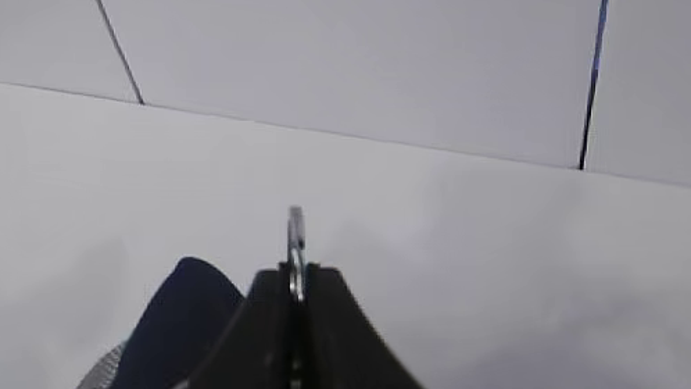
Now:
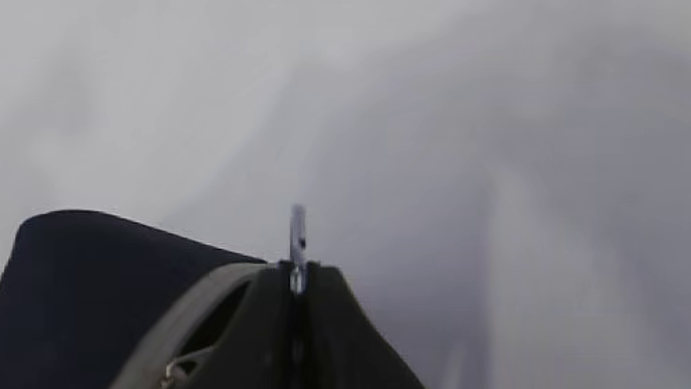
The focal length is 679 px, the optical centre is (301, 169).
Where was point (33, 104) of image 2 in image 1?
[61, 242]
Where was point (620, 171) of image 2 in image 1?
out of view
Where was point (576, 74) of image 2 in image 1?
[561, 325]
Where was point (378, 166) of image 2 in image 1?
hidden
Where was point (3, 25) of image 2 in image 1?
[52, 167]
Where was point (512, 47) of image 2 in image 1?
[507, 289]
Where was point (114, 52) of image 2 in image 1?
[149, 212]
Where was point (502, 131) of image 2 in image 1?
[492, 360]
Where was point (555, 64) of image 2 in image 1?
[544, 312]
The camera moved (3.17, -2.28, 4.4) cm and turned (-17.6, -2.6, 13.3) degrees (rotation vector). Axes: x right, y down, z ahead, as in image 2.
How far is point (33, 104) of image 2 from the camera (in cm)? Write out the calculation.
Match in image 1: (61, 242)
Lens distortion: small
Without the rotation = (61, 242) rotated by (17.6, 2.6, -13.3) degrees = (93, 83)
Parallax in x = 93 − 33 = 60 px
Pixels from centre = 93 − 301 = -208 px
Depth = (focal length × move right − pixels from centre × move ahead) ÷ parallax = (679 × 3.17 − (-208) × 4.4) ÷ 60 = (2152.43 − (-915.2)) ÷ 60 = 3067.63 ÷ 60 = 51.1 cm
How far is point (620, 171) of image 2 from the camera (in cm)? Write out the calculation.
Match in image 1: out of view, so can't triangulate
Estimated depth ≈ 32.6 cm
